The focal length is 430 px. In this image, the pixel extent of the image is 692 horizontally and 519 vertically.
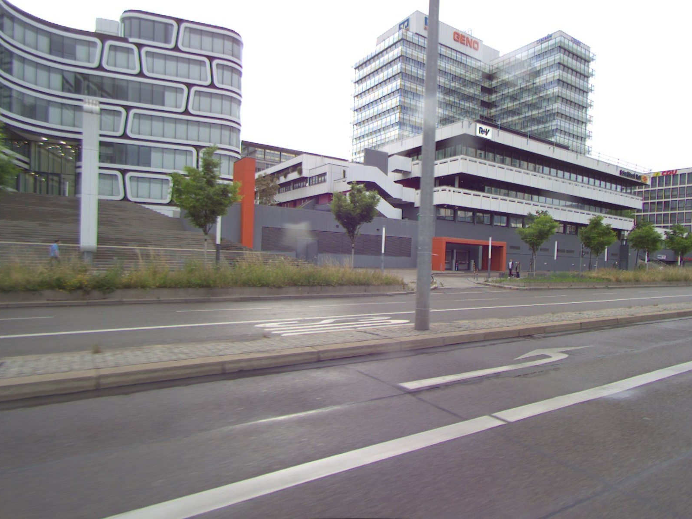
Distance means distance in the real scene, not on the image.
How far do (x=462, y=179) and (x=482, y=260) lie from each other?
37.4 ft

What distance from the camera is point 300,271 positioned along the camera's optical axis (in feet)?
66.4

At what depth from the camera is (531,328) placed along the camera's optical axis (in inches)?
368

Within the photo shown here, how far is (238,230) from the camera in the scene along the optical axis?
39.5 m

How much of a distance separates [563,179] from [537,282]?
41.8 metres

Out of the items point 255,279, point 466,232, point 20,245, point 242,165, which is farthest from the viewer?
point 466,232

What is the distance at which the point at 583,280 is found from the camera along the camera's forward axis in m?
32.6

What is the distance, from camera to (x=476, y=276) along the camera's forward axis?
36.4 metres

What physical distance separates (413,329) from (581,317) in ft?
17.4

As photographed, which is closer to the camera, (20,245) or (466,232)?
(20,245)

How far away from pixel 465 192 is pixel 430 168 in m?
46.9

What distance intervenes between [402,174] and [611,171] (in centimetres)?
3803

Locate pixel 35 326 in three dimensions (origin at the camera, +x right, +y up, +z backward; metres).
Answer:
(-6.48, -1.34, -9.12)

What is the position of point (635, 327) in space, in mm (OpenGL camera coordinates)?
(7030, -1578, -10067)

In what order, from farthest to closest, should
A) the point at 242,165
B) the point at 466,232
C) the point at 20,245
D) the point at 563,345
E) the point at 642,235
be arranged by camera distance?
the point at 466,232, the point at 642,235, the point at 242,165, the point at 20,245, the point at 563,345

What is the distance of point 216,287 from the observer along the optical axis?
17.6 meters

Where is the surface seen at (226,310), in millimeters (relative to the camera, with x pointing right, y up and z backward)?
(-3412, -1418, -12346)

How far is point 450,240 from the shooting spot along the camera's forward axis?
5423 cm

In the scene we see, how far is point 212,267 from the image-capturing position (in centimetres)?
1886

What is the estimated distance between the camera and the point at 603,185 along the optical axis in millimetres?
69734

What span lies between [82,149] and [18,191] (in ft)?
79.9

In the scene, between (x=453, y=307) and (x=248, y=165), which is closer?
(x=453, y=307)
